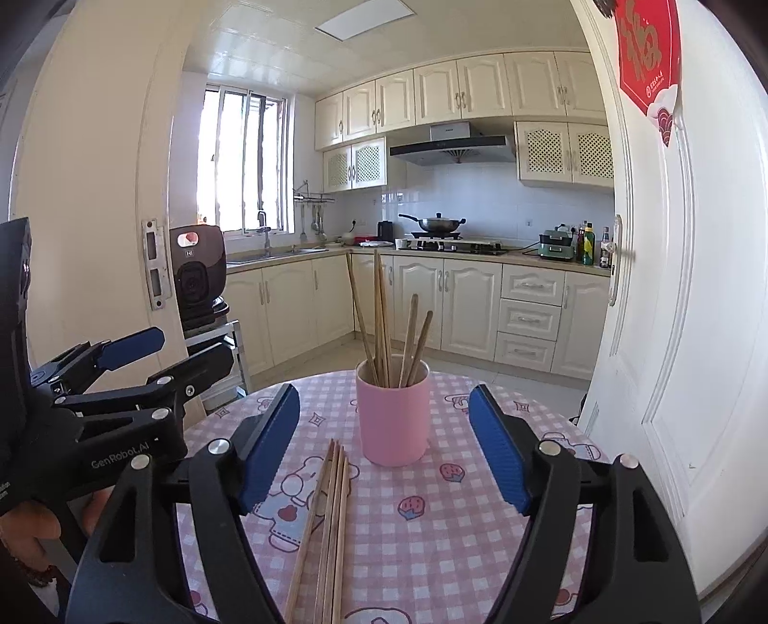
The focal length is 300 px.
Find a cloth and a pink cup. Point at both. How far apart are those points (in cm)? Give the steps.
Cloth: pixel (433, 536), depth: about 20.6 cm
Pink cup: pixel (396, 419), depth: about 28.0 cm
Gap in the image plane: about 10.0 cm
Depth gap = 28.0 - 20.6 = 7.4 cm
Total distance = sqrt(gap in the image plane^2 + depth gap^2) = sqrt(10.0^2 + 7.4^2) = 12.4 cm
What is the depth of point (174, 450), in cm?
7.8
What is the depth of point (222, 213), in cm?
197.7
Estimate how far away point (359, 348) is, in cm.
234.9
